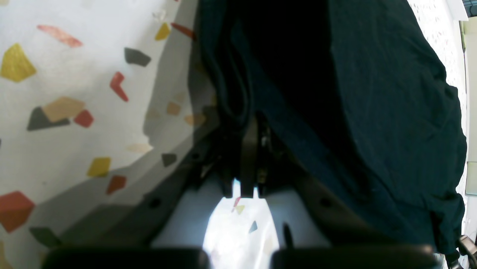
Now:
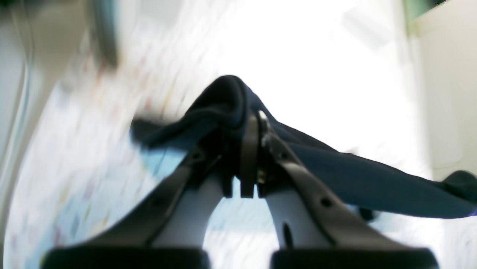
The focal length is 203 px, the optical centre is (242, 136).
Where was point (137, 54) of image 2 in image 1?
out of view
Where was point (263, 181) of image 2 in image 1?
on the gripper
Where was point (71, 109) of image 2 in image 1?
out of view
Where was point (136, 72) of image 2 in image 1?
out of view
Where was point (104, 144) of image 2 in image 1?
out of view
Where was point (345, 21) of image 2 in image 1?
out of view
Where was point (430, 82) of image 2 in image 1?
out of view
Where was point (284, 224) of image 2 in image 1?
on the gripper
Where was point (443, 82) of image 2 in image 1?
out of view
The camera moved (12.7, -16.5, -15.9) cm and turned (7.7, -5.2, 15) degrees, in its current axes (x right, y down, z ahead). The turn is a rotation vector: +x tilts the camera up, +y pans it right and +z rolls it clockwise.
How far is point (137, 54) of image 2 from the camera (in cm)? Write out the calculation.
Match in image 1: out of view, so can't triangulate
Estimated depth ≈ 33.7 cm
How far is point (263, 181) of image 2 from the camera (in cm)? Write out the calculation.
Match in image 1: it moves with the camera, so can't triangulate
Estimated depth ≈ 10.0 cm
